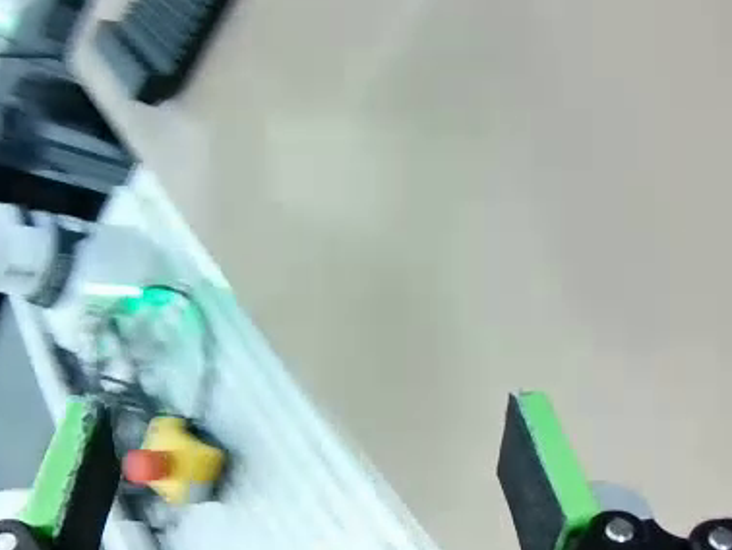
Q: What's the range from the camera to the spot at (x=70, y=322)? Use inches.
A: 34.0 in
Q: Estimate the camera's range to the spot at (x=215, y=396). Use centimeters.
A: 79.8 cm
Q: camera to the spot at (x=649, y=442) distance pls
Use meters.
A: 0.335 m
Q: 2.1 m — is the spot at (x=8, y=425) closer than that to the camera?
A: yes
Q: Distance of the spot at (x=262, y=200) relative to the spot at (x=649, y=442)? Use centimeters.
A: 35.7 cm
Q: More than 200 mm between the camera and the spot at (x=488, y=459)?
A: yes
